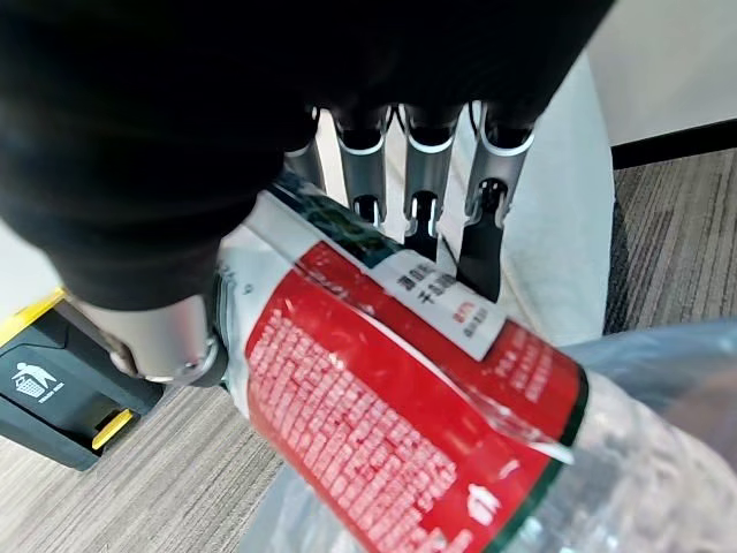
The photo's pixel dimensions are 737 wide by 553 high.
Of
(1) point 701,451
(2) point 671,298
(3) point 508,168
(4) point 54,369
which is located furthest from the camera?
(4) point 54,369

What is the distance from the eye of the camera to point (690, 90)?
1.764 ft

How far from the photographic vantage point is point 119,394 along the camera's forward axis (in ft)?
2.986

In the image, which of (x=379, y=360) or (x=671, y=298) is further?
(x=671, y=298)

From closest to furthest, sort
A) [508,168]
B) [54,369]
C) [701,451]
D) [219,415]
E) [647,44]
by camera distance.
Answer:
1. [701,451]
2. [508,168]
3. [647,44]
4. [219,415]
5. [54,369]

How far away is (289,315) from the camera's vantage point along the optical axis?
2.80 inches

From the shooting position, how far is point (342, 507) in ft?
0.217

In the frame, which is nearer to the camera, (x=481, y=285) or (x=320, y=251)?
(x=320, y=251)

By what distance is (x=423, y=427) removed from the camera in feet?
0.198

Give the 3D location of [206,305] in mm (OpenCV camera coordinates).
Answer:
(-25, 2, 62)

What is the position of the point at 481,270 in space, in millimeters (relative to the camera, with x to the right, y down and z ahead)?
(39, -7, 109)

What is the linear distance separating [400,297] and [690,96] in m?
0.754

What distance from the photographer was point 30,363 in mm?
835

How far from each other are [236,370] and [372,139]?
0.355 feet

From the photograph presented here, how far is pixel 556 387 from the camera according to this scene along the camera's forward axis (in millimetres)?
61

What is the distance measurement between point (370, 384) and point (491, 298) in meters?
0.061

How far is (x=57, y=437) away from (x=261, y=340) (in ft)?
3.647

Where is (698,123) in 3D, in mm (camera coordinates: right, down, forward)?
(543, -266, 564)

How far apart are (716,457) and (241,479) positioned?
0.596 m

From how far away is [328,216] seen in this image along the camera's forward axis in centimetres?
8.1

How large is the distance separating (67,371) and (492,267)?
107.8 centimetres

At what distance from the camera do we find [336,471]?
0.217ft

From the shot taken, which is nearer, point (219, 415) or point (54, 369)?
point (219, 415)
